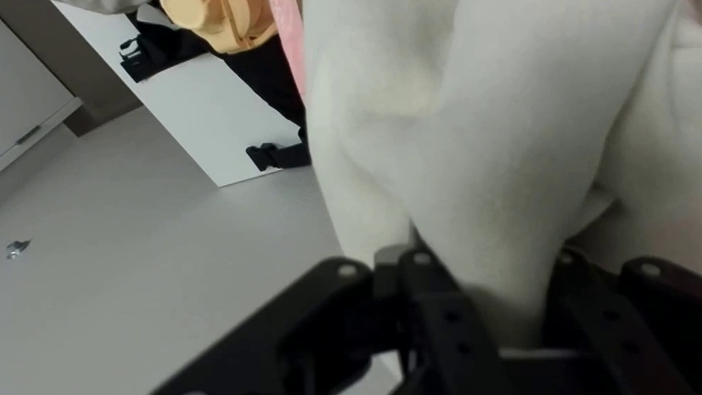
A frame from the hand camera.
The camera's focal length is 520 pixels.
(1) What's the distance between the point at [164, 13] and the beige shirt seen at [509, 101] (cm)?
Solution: 67.8cm
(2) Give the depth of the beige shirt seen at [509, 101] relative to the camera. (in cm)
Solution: 11.3cm
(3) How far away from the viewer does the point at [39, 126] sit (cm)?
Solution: 240.9cm
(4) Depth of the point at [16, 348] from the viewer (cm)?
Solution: 95.0cm
